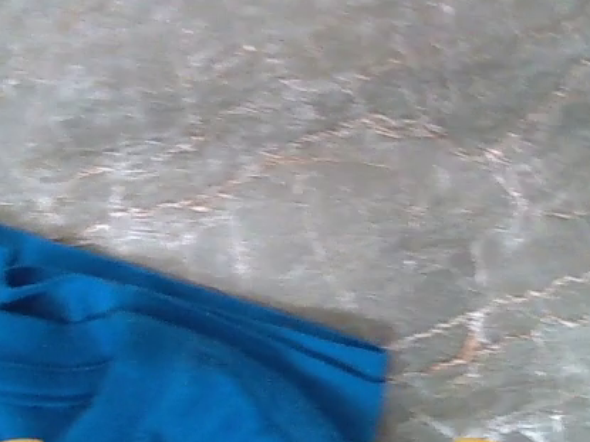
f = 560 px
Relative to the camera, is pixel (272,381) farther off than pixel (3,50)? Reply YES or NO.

NO

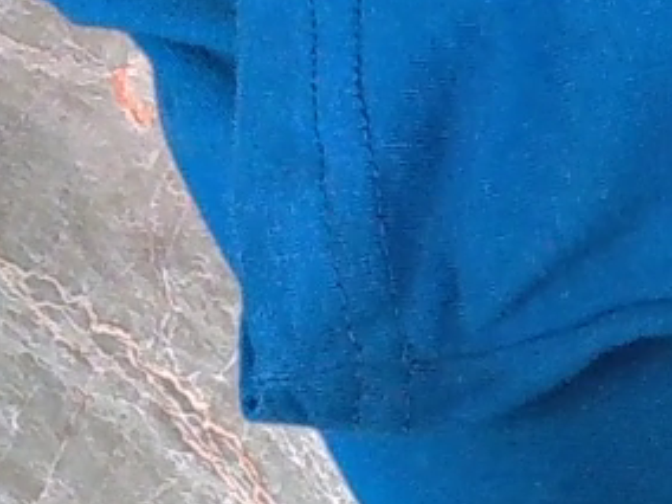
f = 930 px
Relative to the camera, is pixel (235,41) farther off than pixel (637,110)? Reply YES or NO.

YES

